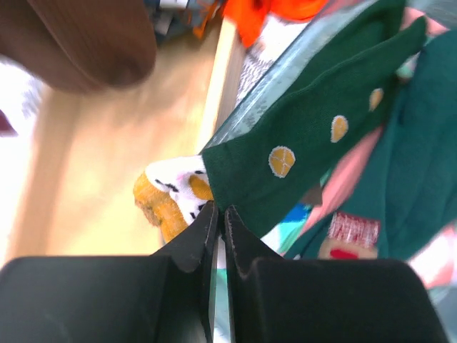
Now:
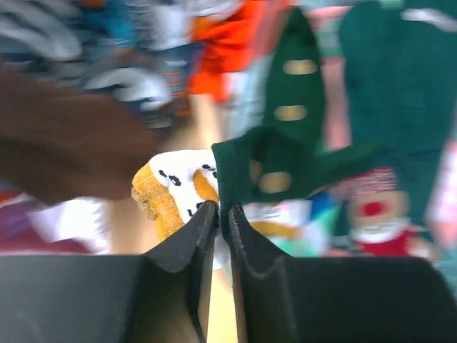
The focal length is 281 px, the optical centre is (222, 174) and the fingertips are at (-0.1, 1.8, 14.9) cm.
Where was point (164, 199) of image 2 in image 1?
[166, 204]
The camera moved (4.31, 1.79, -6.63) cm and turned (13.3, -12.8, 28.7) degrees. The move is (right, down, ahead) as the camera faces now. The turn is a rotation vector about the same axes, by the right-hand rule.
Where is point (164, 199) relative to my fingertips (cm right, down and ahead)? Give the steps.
Same point in image 1: (166, 204)
Lens distortion: small
Without the rotation = (166, 204) rotated by (-13.3, 12.8, -28.7) degrees = (265, 279)
Disparity in x = 265 − 164 = 101 px
Pixels from centre = 265 − 222 = 43 px
Depth = (focal length × move right − pixels from centre × move ahead) ÷ disparity = (281 × 4.31 − 43 × (-6.63)) ÷ 101 = (1211.11 − (-285.09)) ÷ 101 = 1496.2 ÷ 101 = 14.8 cm
Right of the camera = (x − centre x) × depth ÷ focal length = (164 − 222) × 14.8 ÷ 281 = -3.1 cm
Down from the camera = (y − centre y) × depth ÷ focal length = (199 − 174) × 14.8 ÷ 281 = 1.3 cm
From the fingertips = (right, down, depth) − fingertips = (-3.1, 1.3, 14.8) − (-0.1, 1.8, 14.9) = (-3.0, -0.5, -0.1) cm
Between the fingers? maybe
